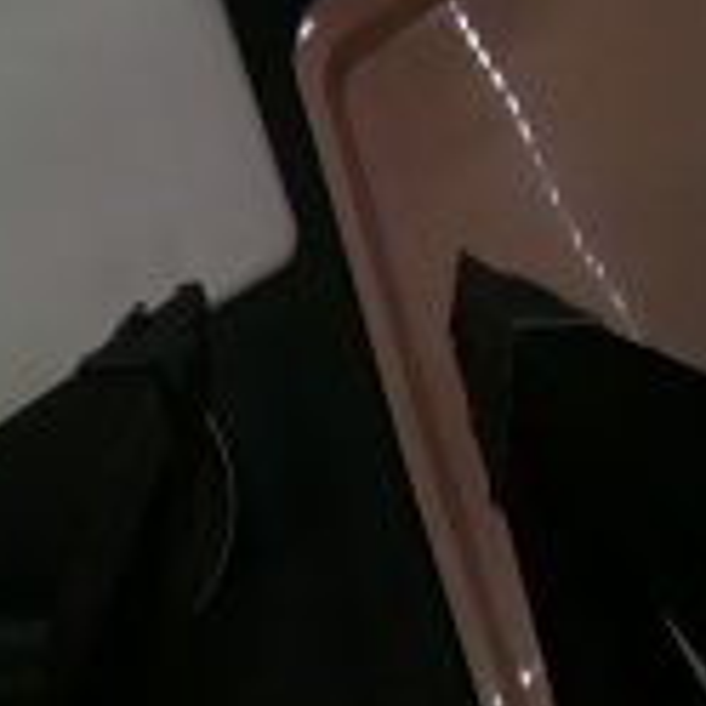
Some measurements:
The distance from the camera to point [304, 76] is 27 cm.
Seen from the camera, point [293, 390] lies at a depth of 27 cm.
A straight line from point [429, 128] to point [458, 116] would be 1 cm long.
